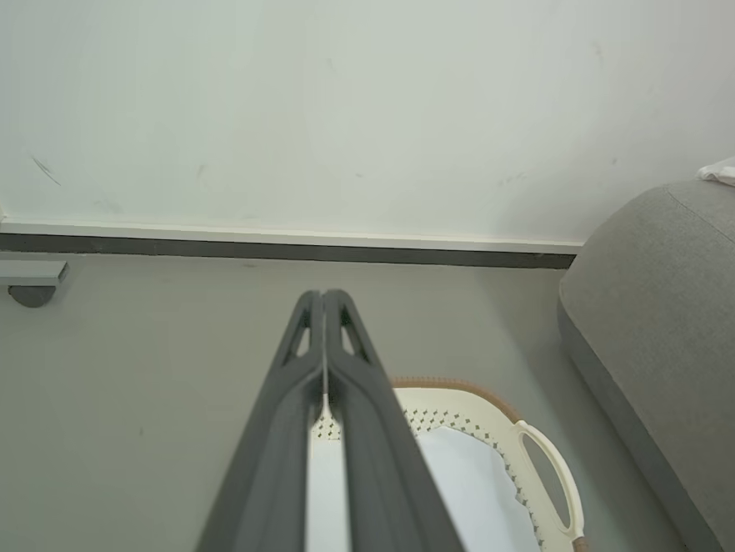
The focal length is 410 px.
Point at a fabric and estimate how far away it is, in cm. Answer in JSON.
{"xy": [704, 294], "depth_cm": 44.5}
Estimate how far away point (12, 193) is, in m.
0.725
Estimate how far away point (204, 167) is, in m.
0.722
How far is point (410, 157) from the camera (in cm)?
73.7
